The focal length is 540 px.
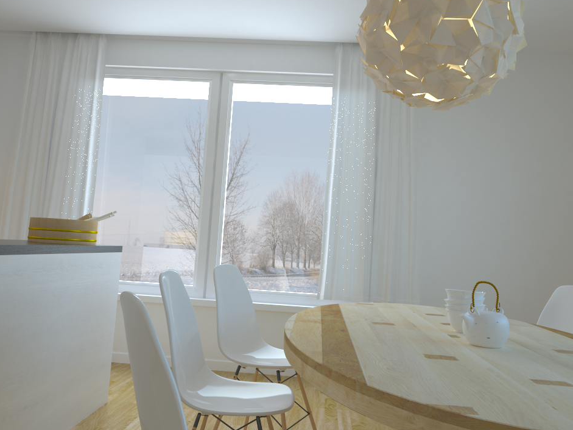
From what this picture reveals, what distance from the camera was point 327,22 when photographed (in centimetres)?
399

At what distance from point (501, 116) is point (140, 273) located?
10.6ft

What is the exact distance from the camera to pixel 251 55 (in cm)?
450

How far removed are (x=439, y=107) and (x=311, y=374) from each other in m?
1.21

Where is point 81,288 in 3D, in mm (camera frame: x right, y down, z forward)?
(-1081, 386, 2875)

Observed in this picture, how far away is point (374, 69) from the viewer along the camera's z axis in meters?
2.07

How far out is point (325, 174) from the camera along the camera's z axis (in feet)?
14.7

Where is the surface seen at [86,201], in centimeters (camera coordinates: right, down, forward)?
(-165, -11, 445)

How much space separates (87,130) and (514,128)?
354cm

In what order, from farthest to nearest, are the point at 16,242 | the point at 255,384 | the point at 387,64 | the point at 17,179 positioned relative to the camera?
the point at 17,179 > the point at 16,242 > the point at 255,384 > the point at 387,64

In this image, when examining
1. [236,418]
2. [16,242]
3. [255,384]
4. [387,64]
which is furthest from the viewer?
[236,418]

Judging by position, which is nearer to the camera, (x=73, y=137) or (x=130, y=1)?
(x=130, y=1)

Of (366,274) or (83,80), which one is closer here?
(366,274)

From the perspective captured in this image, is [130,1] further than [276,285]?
No

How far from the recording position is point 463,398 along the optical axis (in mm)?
1136

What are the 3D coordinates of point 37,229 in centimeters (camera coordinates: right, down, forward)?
(-139, 8, 303)

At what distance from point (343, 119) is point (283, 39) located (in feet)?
2.70

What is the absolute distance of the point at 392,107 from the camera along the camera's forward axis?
434 centimetres

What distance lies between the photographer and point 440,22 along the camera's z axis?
71.7 inches

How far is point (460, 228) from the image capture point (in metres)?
4.31

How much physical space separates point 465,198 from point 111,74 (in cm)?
317

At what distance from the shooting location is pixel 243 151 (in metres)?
4.55

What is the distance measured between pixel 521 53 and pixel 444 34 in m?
2.97
